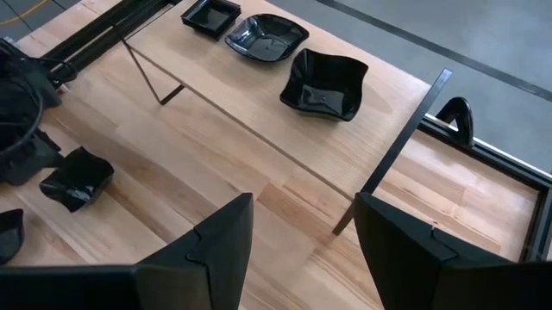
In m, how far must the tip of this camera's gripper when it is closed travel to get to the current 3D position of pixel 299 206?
0.347

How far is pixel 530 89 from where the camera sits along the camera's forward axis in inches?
63.57

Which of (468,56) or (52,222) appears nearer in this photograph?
(52,222)

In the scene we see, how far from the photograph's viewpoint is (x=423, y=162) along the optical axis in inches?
18.94

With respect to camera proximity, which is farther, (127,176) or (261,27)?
(127,176)

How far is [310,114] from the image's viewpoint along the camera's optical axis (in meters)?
0.342

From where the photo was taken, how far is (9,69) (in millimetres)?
355

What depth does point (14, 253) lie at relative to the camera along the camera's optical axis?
0.412 m

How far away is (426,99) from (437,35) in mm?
1859

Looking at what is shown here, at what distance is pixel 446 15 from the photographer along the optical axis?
1904mm

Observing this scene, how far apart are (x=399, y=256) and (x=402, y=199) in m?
0.417

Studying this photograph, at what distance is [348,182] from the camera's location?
308 mm

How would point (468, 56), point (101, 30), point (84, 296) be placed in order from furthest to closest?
point (468, 56) → point (101, 30) → point (84, 296)

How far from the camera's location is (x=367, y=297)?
0.391 metres

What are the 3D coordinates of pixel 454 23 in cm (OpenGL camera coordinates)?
(117.2, 88.9, -186.5)

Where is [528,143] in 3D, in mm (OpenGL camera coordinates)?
(1302, 62, -1456)

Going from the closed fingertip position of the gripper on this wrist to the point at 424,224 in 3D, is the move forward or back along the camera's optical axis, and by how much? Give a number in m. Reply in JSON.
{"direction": "back", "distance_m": 0.033}

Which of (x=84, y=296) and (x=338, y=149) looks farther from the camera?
(x=338, y=149)

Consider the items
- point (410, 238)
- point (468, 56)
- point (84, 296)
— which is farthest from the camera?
point (468, 56)

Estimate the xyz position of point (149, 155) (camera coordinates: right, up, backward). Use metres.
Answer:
(-0.233, -0.001, -0.492)

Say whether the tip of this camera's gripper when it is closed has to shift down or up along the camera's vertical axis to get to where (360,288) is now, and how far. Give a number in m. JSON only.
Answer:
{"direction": "down", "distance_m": 0.173}

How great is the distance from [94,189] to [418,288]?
506 mm

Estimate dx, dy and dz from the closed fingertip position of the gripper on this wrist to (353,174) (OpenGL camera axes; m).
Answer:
(0.070, -0.003, -0.204)

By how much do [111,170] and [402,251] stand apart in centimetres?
49.8

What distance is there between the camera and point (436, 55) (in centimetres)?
174.3

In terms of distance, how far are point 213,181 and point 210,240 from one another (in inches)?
16.33

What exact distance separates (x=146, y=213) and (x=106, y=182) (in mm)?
89
